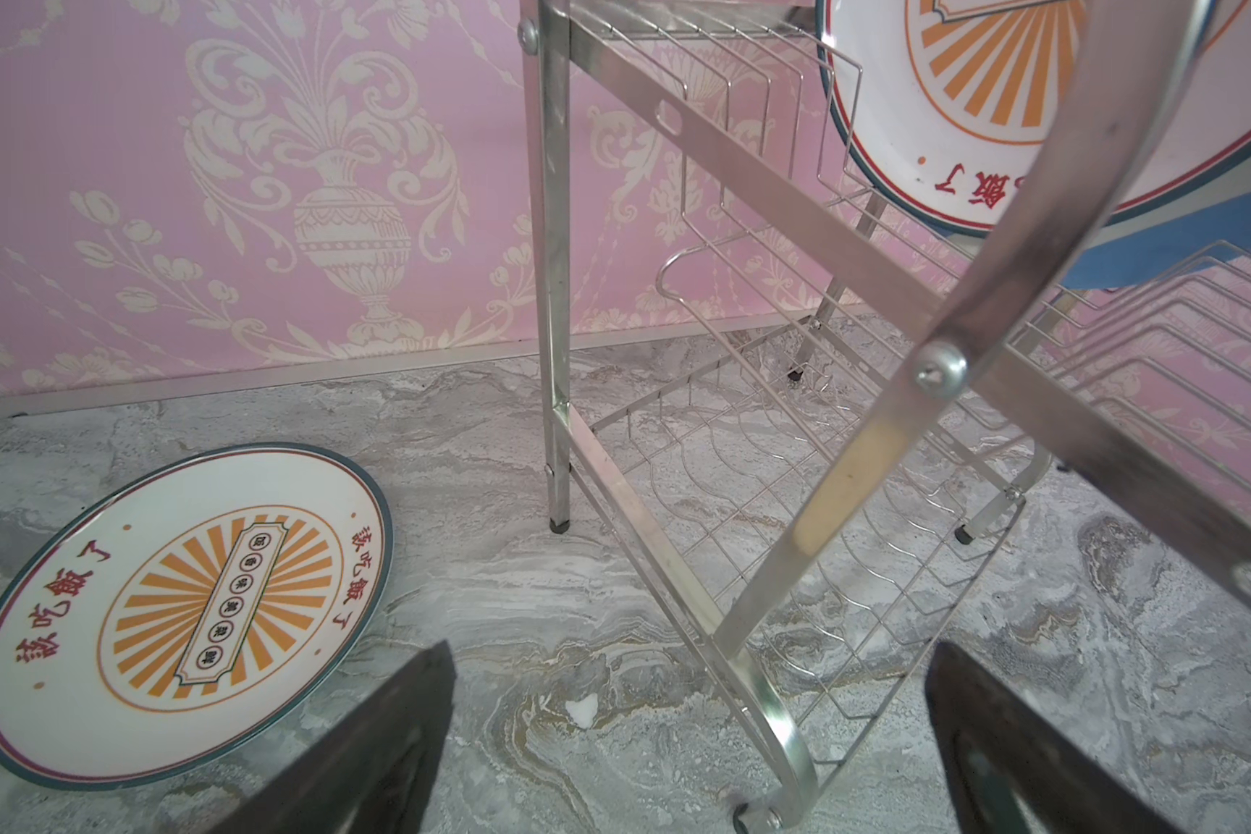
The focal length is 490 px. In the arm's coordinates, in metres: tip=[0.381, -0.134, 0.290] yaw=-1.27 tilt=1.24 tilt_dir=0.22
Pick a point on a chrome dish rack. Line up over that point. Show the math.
Chrome dish rack: at (750, 491)
Where the gripper would land: (593, 816)
Error right in the image ≈ 0.119 m
Error up in the image ≈ 0.226 m
Image right, in the arm's axes = (cos(yaw), sin(yaw)) = (cos(-1.27), sin(-1.27)) = (0.296, -0.955)
Image up, in the arm's axes = (-sin(yaw), cos(yaw)) = (0.955, 0.296)
Move = error right × image right + error up × image up = 0.119 × (0.296, -0.955) + 0.226 × (0.955, 0.296) = (0.251, -0.047) m
Target = tip + move = (0.381, -0.134) + (0.251, -0.047) = (0.632, -0.181) m
Distance to move = √(0.251² + (-0.047)²) = 0.255 m
Already lined up (within 0.02 m)? 0.255 ≥ 0.02, so no
